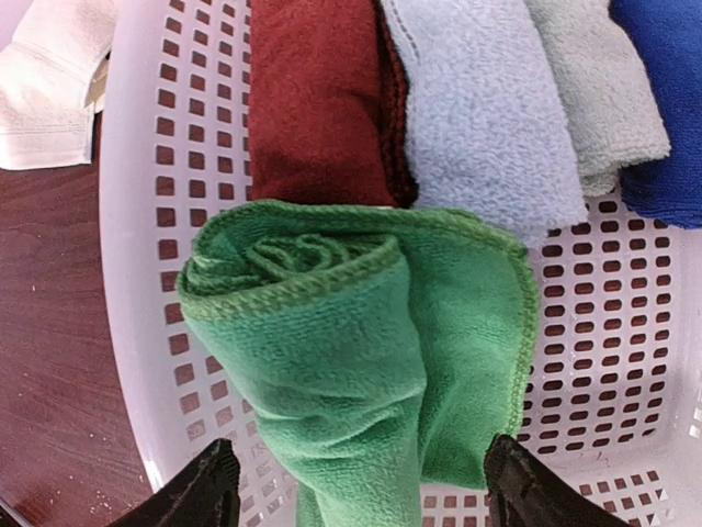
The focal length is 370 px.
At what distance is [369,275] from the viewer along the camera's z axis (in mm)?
88

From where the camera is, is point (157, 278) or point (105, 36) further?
point (105, 36)

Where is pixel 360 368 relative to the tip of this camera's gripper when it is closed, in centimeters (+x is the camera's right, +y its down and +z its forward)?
(-0.1, -2.6, 0.4)

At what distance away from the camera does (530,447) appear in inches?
6.46

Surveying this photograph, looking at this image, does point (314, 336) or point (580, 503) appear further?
point (314, 336)

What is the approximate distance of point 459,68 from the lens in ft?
0.320

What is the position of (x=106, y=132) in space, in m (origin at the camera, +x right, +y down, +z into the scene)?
(-0.079, -0.041, 0.095)

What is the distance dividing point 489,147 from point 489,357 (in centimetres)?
6.8

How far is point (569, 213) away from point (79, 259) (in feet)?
1.063

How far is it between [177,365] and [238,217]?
0.052 meters

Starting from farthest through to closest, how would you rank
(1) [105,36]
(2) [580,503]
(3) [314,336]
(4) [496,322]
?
(1) [105,36] → (4) [496,322] → (3) [314,336] → (2) [580,503]

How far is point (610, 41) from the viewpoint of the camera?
88 millimetres

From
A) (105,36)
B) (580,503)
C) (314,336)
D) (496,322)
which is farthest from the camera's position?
(105,36)

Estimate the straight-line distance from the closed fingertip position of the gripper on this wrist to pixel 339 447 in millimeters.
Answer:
13

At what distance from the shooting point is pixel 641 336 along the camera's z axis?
15.0 cm

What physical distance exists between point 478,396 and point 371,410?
4.9 cm

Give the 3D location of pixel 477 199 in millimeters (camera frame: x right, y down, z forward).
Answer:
(35, -18, 102)

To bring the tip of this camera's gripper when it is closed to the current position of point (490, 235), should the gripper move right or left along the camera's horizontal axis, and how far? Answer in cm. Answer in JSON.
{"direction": "right", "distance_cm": 3.4}

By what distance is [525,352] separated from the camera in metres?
0.112

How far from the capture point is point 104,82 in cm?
21.0

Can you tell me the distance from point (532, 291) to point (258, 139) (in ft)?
0.341

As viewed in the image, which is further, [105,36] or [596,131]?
[105,36]

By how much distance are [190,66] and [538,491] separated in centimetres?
16.3

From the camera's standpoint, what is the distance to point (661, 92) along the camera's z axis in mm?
91

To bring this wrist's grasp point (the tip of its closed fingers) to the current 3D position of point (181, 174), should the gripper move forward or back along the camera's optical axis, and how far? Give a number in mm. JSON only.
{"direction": "forward", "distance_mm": 21}

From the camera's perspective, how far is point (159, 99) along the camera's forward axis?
0.339 ft

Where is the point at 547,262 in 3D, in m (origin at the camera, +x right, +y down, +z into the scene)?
(0.090, 0.001, 0.159)
